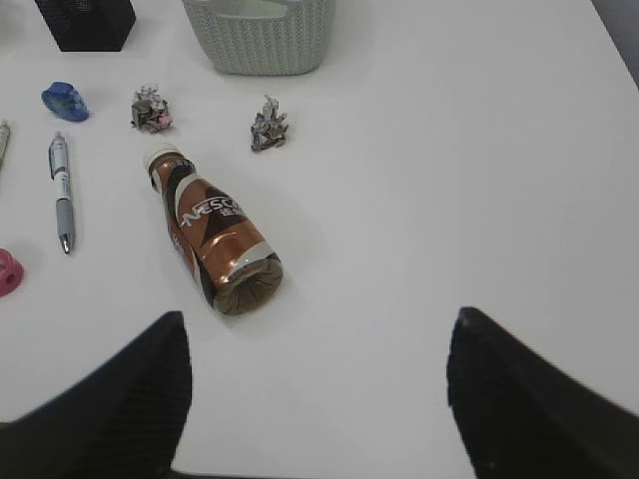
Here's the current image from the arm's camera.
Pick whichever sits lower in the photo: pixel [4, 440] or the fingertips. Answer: Pixel [4, 440].
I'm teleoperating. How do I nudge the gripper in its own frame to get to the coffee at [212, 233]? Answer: Left by 6.9 centimetres, down by 7.5 centimetres, forward by 20.7 centimetres.
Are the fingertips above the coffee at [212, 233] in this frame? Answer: No.
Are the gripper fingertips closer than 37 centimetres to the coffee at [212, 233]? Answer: Yes.
